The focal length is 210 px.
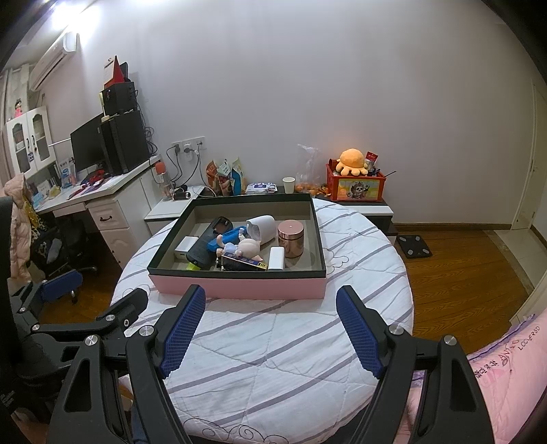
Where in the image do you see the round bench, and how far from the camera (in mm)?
[274, 359], 231 mm

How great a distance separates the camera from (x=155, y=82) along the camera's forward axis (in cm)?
98.0

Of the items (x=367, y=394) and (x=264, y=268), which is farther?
(x=264, y=268)

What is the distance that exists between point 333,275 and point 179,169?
135.7cm

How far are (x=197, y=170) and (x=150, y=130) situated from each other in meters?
0.484

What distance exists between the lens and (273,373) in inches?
8.44

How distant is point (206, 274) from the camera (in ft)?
0.962

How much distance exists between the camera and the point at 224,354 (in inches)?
9.45

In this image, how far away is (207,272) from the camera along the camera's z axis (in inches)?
11.50

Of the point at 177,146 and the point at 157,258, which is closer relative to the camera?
the point at 157,258

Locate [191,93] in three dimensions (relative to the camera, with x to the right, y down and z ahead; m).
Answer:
(-0.493, -0.888, 1.049)

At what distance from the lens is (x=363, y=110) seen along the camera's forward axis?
104.3 cm

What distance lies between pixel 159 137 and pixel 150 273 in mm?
1313

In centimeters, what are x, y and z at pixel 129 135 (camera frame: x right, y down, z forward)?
(-86.3, -61.0, 98.2)

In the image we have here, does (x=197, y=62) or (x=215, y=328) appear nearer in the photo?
(x=215, y=328)

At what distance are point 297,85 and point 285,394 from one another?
4.394ft

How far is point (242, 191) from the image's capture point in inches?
50.93

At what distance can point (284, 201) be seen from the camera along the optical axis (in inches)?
18.54
